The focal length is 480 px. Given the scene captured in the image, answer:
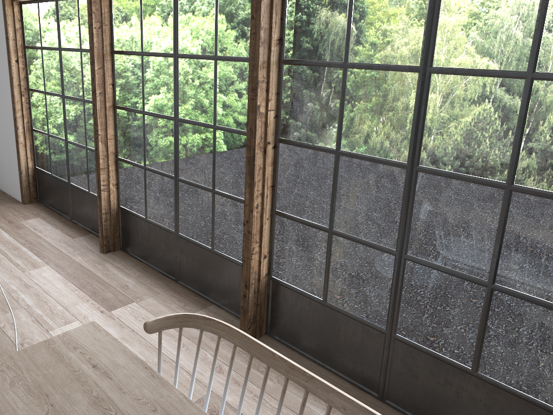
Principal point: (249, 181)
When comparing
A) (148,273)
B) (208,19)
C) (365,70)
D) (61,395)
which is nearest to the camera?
(61,395)

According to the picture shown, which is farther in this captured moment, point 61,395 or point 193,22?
point 193,22

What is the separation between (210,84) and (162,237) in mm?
1333

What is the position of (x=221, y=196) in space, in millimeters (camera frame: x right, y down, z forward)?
(-184, 99, 3155)

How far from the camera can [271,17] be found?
2.51 m

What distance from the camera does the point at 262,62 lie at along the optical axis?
2.54 m

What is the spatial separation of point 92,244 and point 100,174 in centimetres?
76

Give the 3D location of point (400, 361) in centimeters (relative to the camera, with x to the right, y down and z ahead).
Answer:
(76, 90, 239)

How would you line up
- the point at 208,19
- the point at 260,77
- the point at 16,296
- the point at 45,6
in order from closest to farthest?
the point at 260,77 < the point at 208,19 < the point at 16,296 < the point at 45,6

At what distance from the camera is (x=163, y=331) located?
10.1ft

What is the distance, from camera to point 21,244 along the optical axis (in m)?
4.30

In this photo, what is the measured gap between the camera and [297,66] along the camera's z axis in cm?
253

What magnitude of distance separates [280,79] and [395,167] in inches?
32.2

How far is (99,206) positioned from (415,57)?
9.61ft

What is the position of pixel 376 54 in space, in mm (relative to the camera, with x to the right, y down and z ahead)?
(588, -586, 2203)

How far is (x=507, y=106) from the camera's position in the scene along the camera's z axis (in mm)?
1851

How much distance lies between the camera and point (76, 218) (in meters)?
4.79

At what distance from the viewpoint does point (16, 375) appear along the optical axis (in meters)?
1.51

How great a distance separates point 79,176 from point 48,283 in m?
1.27

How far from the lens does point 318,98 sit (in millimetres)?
2472

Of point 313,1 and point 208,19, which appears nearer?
point 313,1

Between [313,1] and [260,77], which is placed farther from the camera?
[260,77]

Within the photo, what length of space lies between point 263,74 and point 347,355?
1.60m
